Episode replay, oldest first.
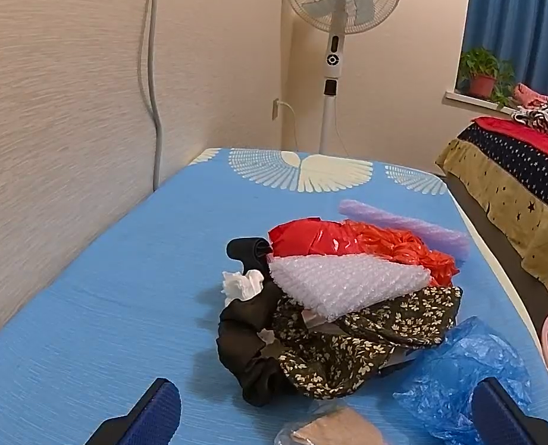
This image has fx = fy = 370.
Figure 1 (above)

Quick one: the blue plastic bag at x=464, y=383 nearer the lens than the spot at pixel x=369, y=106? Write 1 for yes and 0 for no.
1
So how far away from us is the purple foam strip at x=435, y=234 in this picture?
Roughly 34.1 cm
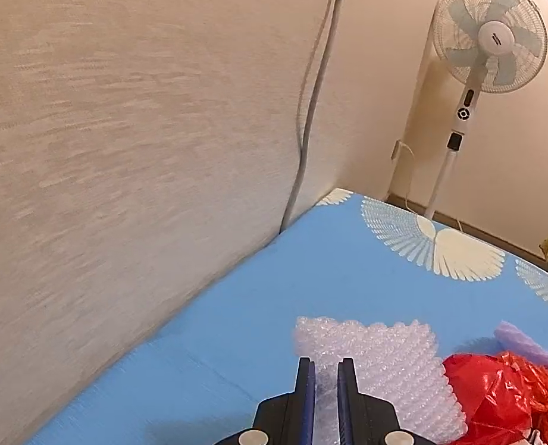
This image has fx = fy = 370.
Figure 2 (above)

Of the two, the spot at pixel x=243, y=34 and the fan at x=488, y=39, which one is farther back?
The fan at x=488, y=39
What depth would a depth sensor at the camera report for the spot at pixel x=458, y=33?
Roughly 108.0 cm
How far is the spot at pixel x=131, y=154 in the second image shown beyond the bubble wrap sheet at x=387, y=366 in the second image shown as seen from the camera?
Roughly 7.7 cm
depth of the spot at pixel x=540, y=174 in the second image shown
Roughly 134.7 cm
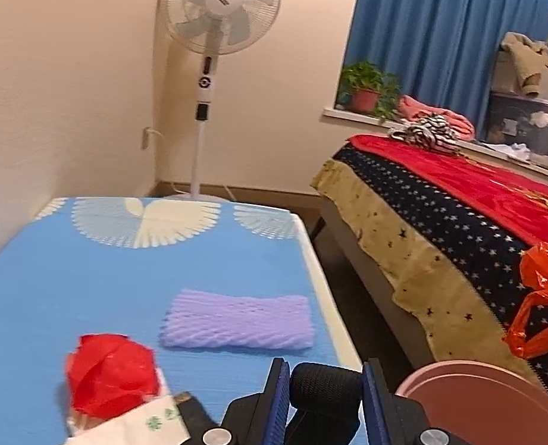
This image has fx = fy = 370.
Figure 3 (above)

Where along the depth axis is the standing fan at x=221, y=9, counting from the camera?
Roughly 115.1 cm
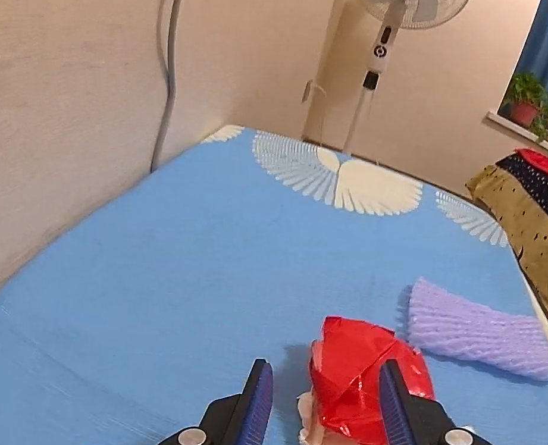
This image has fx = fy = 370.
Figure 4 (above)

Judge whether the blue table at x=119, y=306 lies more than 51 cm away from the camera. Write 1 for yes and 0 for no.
0
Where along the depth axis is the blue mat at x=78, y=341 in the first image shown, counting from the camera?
Roughly 25.1 cm
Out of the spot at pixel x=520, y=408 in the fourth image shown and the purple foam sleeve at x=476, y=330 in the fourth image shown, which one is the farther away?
The purple foam sleeve at x=476, y=330 in the fourth image shown
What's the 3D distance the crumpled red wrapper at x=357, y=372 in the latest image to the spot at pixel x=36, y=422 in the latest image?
Roughly 17.6 cm
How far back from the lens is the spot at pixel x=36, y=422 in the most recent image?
Roughly 13.9 cm
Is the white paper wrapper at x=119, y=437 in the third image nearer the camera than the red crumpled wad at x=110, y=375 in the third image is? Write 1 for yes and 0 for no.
1
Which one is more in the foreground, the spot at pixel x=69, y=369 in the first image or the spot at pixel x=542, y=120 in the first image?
The spot at pixel x=69, y=369 in the first image
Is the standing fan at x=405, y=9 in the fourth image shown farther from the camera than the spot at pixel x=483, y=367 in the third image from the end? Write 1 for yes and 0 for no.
1
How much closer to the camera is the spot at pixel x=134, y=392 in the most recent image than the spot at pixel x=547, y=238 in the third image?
24.1 cm
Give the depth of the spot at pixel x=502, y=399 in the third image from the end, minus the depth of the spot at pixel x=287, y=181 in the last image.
-28.0 cm
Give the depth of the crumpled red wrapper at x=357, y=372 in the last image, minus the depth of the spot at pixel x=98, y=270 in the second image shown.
-3.6 cm
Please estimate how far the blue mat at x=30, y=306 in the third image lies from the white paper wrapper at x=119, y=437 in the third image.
Roughly 23.5 cm
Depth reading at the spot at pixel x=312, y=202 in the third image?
Roughly 181.9 cm
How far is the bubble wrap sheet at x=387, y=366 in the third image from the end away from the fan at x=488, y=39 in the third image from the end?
Roughly 131.6 cm
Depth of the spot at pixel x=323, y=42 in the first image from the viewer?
Roughly 156.8 cm
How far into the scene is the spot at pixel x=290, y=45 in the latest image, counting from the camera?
Roughly 84.4 cm
